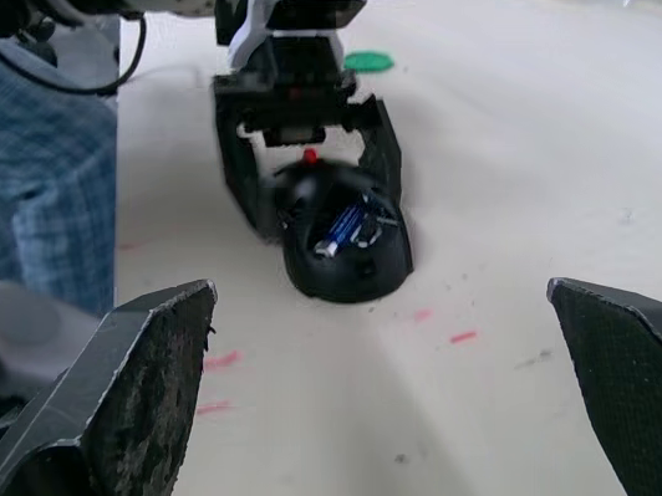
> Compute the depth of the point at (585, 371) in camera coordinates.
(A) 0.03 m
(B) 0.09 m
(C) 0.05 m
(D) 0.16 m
(B) 0.09 m
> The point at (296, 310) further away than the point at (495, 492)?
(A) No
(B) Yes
(B) Yes
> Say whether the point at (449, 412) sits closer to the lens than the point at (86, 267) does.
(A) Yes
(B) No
(A) Yes
